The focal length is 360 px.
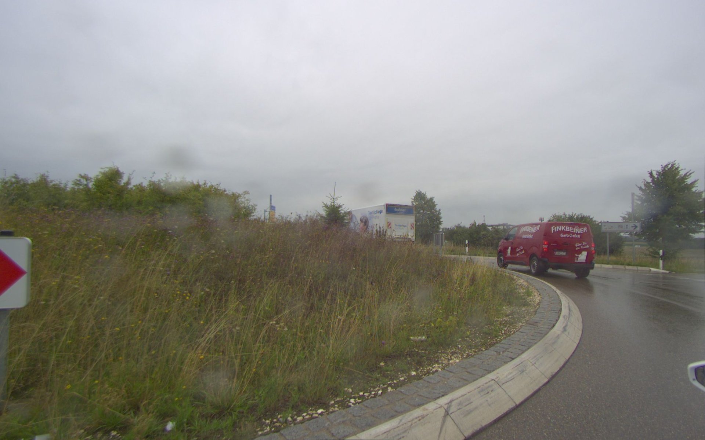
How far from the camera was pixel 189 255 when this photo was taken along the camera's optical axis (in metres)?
5.76

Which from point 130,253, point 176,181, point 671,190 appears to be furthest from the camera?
point 671,190

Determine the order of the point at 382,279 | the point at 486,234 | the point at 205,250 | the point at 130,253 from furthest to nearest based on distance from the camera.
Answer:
the point at 486,234
the point at 382,279
the point at 205,250
the point at 130,253

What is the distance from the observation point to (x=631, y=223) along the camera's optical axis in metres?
19.6

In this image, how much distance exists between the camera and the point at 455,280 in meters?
8.39

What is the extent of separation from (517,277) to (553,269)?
259cm

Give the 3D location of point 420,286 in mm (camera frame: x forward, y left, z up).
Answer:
(7831, -1414, -1335)

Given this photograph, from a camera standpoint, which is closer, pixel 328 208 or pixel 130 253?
pixel 130 253

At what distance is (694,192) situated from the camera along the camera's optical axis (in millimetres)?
22719

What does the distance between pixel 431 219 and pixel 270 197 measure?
1709 cm

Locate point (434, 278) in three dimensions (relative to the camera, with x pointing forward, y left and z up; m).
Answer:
(8.35, -1.83, -1.25)

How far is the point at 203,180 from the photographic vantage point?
1454 centimetres

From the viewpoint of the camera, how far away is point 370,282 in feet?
23.1

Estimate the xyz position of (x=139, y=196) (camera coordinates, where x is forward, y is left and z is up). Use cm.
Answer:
(1062, 633, 74)

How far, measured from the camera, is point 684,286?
10.4 m

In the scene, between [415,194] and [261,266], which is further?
[415,194]

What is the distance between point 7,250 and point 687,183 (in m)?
30.8

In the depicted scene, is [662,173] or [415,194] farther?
[415,194]

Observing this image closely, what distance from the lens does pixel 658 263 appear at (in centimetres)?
1938

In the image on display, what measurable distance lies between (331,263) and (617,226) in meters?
19.3

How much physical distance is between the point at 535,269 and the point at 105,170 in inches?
556

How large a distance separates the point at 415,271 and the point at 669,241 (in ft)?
79.4

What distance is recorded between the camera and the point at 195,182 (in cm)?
1328
